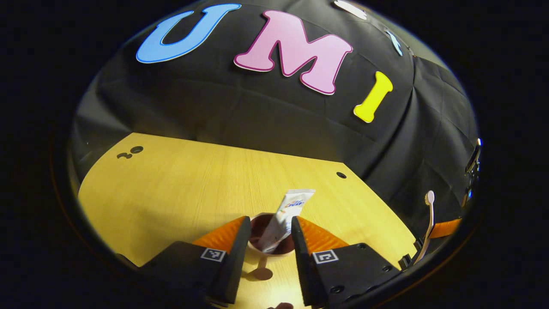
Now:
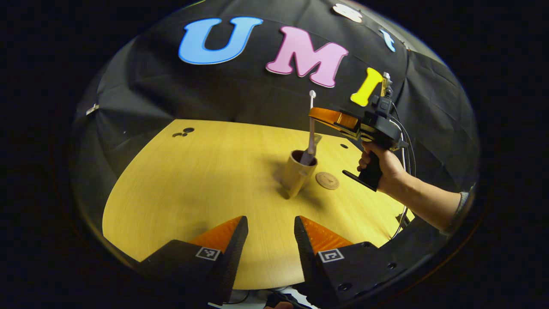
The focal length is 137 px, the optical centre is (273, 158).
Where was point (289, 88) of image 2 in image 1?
[267, 93]
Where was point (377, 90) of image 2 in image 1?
[385, 101]
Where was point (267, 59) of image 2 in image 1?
[238, 49]
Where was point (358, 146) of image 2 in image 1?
[359, 174]
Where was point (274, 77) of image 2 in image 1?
[246, 77]
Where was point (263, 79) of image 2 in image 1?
[229, 80]
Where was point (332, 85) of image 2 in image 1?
[331, 91]
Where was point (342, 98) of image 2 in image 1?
[343, 110]
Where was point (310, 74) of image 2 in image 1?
[301, 74]
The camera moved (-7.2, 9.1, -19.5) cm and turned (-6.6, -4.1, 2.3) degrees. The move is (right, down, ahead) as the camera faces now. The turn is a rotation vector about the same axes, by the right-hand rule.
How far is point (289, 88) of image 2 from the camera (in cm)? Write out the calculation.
Match in image 1: (267, 93)
Lens distortion: too large to triangulate
Depth ~ 55.8 cm
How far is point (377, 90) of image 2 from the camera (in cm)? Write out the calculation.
Match in image 1: (385, 101)
Lens distortion: too large to triangulate
Depth ~ 57.4 cm
